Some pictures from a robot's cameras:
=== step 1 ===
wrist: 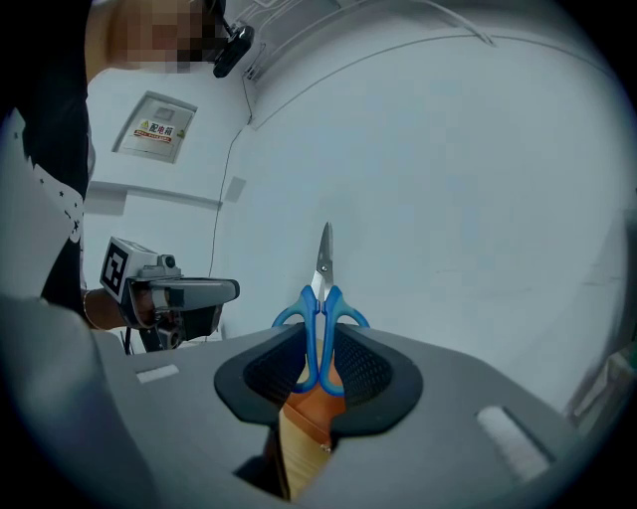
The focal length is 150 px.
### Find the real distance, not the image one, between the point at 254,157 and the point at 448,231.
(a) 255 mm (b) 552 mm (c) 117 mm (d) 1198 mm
(d) 1198 mm

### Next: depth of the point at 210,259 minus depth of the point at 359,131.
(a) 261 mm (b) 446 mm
(b) 446 mm

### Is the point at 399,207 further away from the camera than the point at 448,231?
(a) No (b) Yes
(b) Yes

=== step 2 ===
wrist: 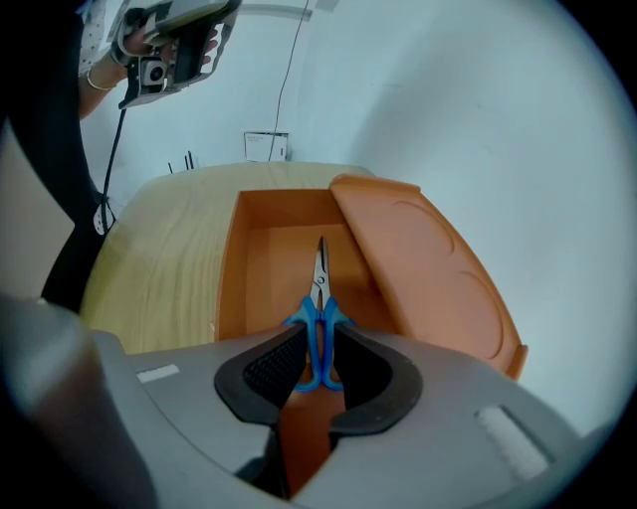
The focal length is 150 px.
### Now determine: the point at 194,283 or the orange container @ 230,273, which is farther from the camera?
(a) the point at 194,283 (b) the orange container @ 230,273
(a) the point at 194,283

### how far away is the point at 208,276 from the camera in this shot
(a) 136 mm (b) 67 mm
(a) 136 mm

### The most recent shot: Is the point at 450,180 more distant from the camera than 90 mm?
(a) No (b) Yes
(b) Yes

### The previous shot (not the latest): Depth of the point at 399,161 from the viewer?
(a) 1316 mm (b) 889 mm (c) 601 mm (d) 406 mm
(d) 406 mm

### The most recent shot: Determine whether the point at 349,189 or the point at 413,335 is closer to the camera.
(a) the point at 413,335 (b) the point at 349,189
(a) the point at 413,335

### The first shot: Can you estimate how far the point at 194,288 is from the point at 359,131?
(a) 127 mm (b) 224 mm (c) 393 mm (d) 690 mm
(d) 690 mm

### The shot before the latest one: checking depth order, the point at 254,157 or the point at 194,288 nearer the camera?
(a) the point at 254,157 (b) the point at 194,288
(b) the point at 194,288

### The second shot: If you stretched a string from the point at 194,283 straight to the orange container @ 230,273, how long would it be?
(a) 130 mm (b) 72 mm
(b) 72 mm

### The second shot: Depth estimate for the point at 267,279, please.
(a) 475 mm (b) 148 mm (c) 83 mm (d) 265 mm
(b) 148 mm

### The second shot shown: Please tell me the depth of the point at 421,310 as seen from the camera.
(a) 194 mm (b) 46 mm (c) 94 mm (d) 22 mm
(c) 94 mm

